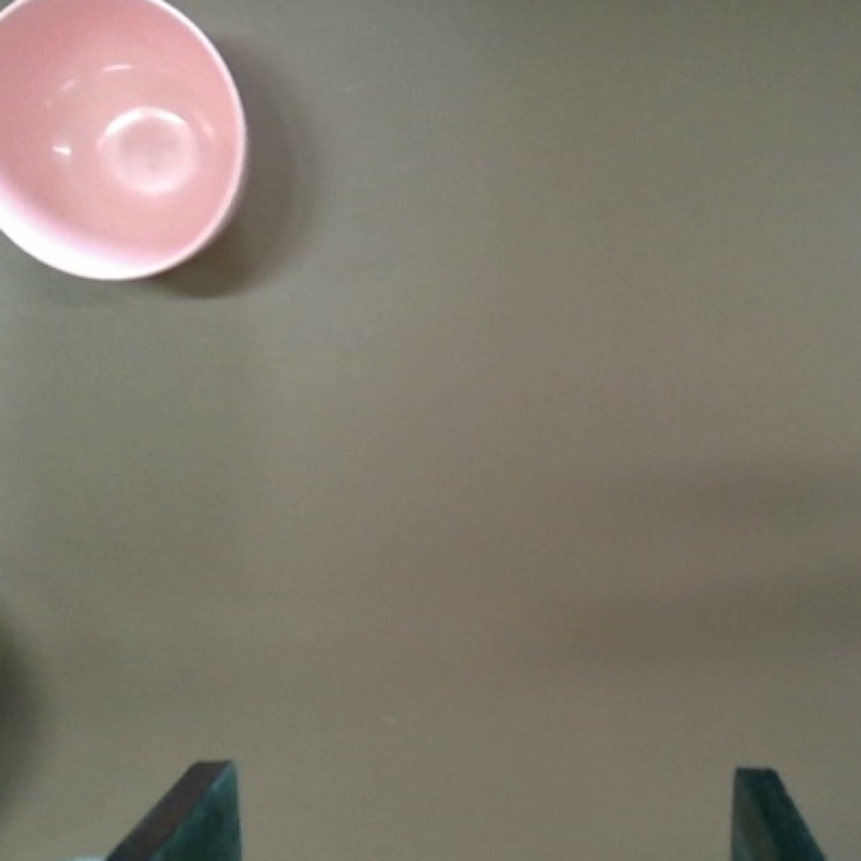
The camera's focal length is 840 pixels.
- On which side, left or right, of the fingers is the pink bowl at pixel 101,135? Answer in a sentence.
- Aligning the TCP with the pink bowl at pixel 101,135 requires a shift to the left.
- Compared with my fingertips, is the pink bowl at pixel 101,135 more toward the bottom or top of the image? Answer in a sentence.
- The pink bowl at pixel 101,135 is nearer the top of the image than the fingertips.
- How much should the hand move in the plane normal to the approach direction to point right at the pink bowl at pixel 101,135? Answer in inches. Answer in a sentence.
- The sideways and vertical offset from the gripper's axis to the pink bowl at pixel 101,135 is 8.9 in to the left and 8.3 in up.
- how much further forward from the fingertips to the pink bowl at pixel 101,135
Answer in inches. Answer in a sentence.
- Only counting the approach direction, the pink bowl at pixel 101,135 is forward of the fingertip plane by 12.2 in.
